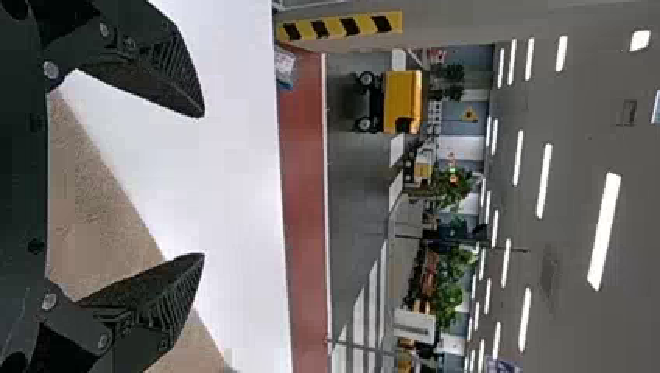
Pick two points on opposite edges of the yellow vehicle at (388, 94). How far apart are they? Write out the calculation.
Actual size ≈ 70.5 cm
Endpoints: (388, 72), (388, 132)
Size in the image = 132 - 72 = 60 px
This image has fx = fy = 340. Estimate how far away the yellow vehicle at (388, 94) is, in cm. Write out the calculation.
Distance = focal length * actual size / size in the image = 340 * 70.5 / 60 = 399.5 cm
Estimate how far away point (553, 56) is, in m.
5.72
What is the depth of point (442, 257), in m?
13.30
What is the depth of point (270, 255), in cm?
59.7
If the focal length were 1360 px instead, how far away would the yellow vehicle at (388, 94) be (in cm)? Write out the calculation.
Distance = focal length * actual size / size in the image = 1360 * 70.5 / 60 = 1598.0 cm
